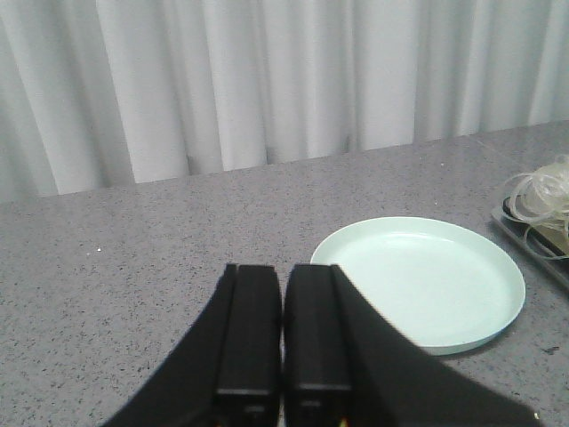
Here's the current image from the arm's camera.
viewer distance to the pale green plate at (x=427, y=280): 40.5 cm.
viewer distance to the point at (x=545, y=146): 66.9 cm.
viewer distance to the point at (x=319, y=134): 69.8 cm.
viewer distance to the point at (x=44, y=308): 42.2 cm.
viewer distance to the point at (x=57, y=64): 59.4 cm.
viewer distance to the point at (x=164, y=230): 53.5 cm.
